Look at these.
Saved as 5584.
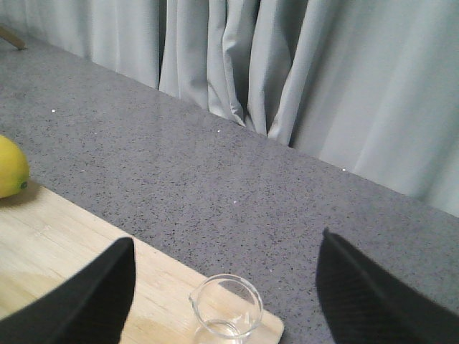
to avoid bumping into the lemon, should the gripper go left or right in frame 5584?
right
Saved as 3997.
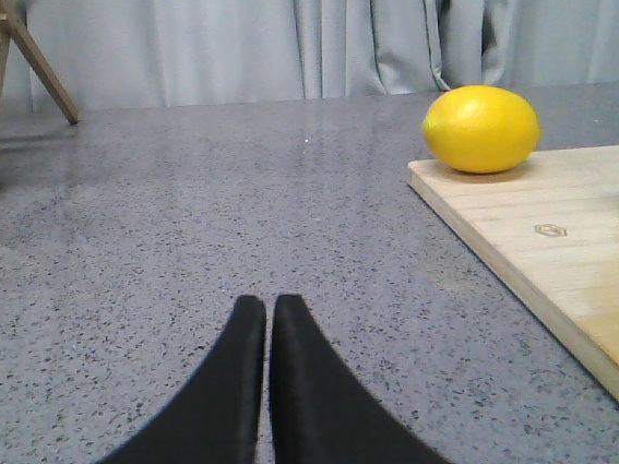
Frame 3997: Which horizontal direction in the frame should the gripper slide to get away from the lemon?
left
